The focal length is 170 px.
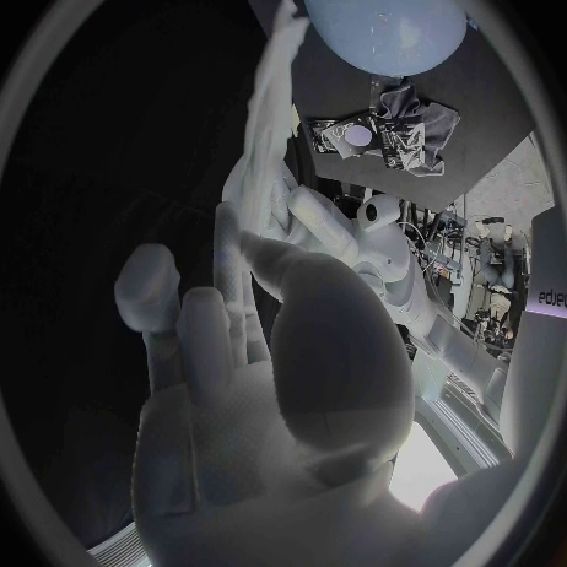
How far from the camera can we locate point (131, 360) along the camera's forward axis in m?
0.385

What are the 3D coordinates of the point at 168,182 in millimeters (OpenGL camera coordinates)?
(-342, 247, -386)

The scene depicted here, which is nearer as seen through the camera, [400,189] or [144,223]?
[144,223]

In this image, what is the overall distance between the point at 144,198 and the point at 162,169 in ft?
0.285

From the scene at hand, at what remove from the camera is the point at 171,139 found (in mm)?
343

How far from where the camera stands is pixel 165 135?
32.0 centimetres

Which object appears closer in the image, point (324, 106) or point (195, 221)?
point (324, 106)

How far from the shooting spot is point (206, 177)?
513 mm

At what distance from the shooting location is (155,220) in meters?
0.382

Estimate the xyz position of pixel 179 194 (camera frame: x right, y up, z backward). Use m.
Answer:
(-0.330, 0.232, -0.436)

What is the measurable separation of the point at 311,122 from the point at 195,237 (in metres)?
0.508

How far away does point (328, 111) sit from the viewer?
0.366m

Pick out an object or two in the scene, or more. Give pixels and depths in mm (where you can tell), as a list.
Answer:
- white sheet face mask (269, 91)
- pale blue balloon (384, 30)
- cut packet (400, 144): 331 mm

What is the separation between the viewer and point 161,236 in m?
0.415

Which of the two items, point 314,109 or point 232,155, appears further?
point 232,155

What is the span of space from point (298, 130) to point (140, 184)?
1.158 metres

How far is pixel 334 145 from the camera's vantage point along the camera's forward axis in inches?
18.73

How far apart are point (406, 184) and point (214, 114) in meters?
0.757
